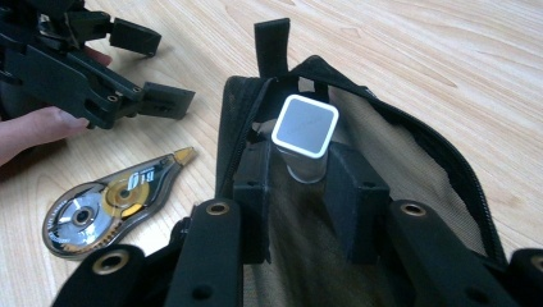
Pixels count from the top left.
Looking at pixel x=494, y=14 and pixel x=268, y=40, the one further back is pixel x=494, y=14.
Relative to the camera, pixel x=78, y=232 sits at a depth of 16.8 centimeters.
The camera is separated from pixel x=91, y=96 by 15.7 centimeters.
Going straight from pixel x=414, y=102 to pixel x=445, y=59 covers 5.8 centimeters.
Seen from the camera, pixel x=445, y=59 lies at a depth of 22.9 centimeters.
As far as I can tell, pixel x=414, y=102 is 20.8 centimeters from the camera.
